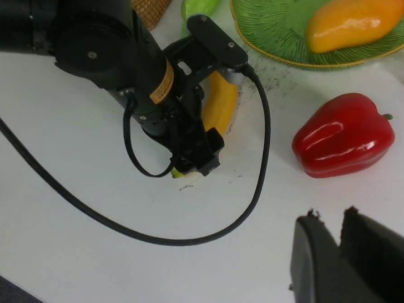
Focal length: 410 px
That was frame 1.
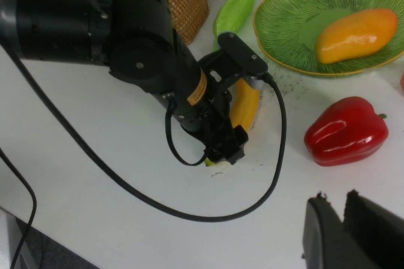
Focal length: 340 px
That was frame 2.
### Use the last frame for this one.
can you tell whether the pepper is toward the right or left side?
Right

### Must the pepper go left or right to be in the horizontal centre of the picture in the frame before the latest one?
Left

